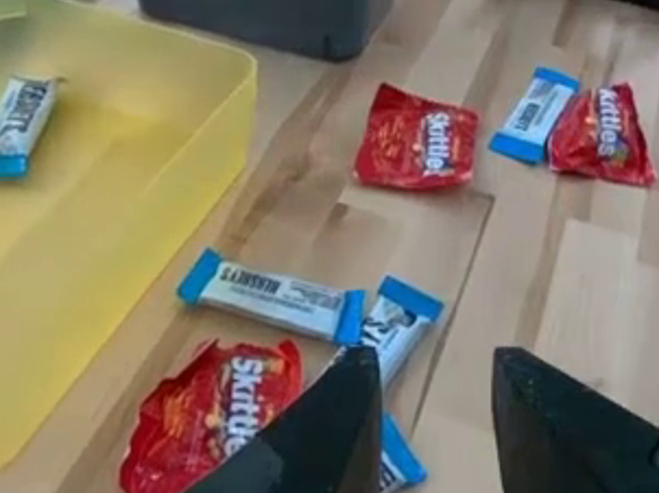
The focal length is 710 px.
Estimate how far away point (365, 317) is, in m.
0.354
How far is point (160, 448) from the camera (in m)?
0.301
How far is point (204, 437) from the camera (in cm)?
30.6
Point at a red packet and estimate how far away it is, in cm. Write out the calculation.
Location: (221, 400)
Edges: (120, 487), (285, 340)
Span in the image = √((285 − 120)² + (487 − 340)²) = 221 px
Real span ≈ 9.6 cm
Depth = focal length × real span / span in the image = 710 × 9.6 / 221 = 30.8 cm
